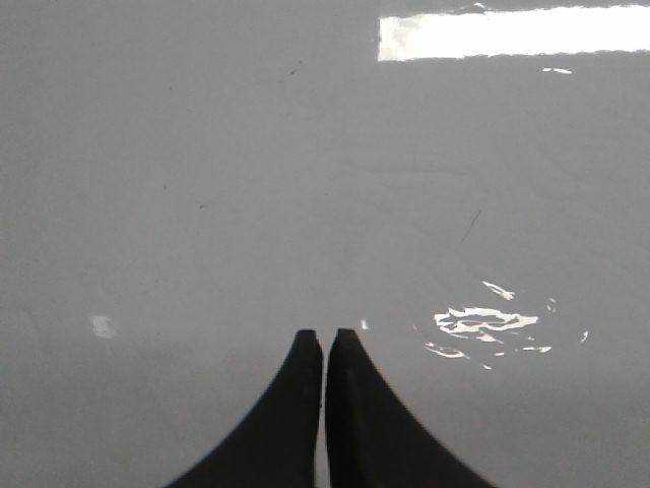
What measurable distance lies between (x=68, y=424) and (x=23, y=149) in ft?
0.363

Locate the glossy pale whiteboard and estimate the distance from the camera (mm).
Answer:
(255, 183), 205 mm

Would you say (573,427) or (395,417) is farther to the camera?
(573,427)

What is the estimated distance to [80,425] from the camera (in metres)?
0.185

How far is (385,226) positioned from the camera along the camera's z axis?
20.1 centimetres

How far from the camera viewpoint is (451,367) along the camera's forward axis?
18.6 cm

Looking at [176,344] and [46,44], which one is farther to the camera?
[46,44]

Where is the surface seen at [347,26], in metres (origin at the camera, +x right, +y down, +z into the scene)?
(0.010, -0.086, 0.221)

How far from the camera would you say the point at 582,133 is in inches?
8.21

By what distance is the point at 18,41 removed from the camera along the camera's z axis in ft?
0.716

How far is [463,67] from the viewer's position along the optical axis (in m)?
0.217

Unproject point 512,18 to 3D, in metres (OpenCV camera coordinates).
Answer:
(0.082, -0.090, 0.222)

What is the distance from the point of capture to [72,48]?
8.59 inches

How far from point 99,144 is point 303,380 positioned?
0.533 ft

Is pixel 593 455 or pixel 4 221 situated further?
pixel 4 221

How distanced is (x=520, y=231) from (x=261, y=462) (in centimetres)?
16.1

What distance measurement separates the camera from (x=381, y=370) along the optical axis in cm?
18.7
